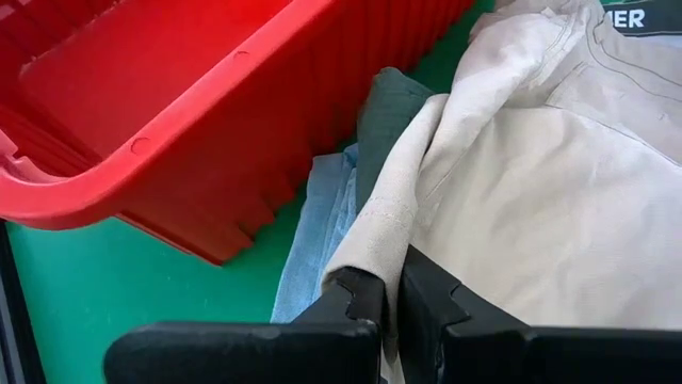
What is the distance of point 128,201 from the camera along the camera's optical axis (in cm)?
15.9

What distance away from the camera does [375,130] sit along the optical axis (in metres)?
0.24

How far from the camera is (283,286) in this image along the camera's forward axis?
29.1 cm

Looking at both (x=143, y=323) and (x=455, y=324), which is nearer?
(x=455, y=324)

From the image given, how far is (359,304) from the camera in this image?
0.07 m

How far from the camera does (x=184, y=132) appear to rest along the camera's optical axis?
15.9 centimetres

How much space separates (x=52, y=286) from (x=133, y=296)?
3.74 inches

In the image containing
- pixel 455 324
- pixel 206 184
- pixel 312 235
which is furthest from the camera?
pixel 312 235

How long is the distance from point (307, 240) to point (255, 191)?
62mm

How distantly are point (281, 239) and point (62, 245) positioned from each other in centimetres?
24.7

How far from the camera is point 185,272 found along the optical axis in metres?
0.34

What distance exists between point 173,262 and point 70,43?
322mm

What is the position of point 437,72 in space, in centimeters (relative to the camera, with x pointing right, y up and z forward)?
(10.5, 13.9, 38.7)

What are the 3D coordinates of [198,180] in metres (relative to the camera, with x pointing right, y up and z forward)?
(-0.091, 0.009, 0.216)

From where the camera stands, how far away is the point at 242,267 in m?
0.33

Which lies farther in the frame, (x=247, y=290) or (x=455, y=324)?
(x=247, y=290)

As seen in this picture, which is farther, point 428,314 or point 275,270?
point 275,270

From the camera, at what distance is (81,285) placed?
346 millimetres

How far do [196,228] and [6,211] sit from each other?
10.9 centimetres

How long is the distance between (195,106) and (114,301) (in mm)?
273

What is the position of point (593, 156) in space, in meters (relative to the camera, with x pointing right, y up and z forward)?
(0.168, 0.027, 0.231)

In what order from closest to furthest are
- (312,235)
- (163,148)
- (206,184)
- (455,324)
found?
(455,324), (163,148), (206,184), (312,235)

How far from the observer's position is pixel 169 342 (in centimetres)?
3.5
